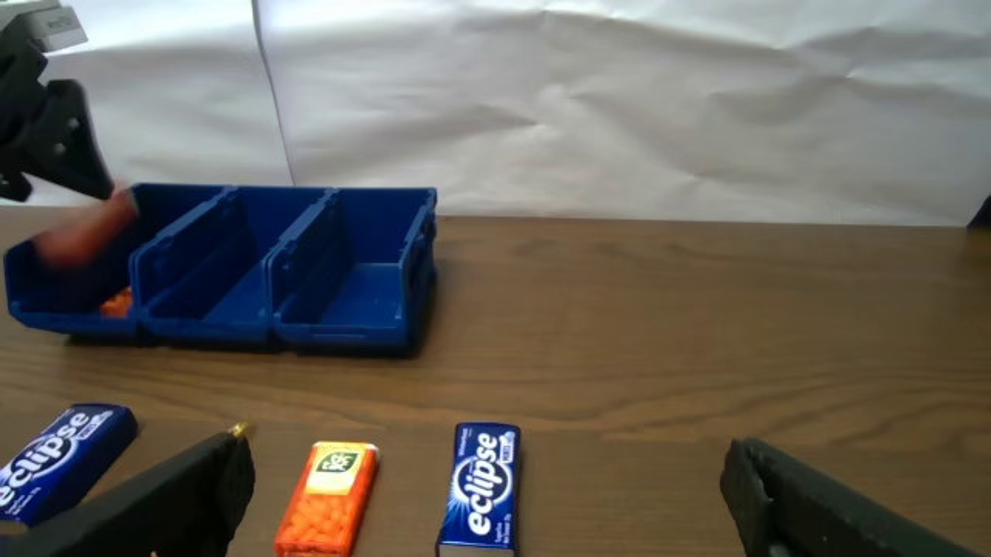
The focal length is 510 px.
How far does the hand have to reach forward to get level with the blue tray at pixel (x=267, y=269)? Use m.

around 0.244m

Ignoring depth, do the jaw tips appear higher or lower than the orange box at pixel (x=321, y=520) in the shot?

higher

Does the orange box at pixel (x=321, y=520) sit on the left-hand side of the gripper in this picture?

yes

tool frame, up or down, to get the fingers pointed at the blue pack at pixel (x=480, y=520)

down

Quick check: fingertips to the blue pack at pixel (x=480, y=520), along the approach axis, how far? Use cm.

around 8.2cm

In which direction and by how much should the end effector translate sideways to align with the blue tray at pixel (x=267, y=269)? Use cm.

left: 16.5cm

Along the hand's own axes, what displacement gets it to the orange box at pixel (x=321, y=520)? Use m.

left: 0.087m, then down: 0.150m, then forward: 0.091m

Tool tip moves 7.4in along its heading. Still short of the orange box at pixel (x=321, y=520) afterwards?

no

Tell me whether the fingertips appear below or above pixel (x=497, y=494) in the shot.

above

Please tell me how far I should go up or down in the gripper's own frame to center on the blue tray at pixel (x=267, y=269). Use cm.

down: 8.8cm

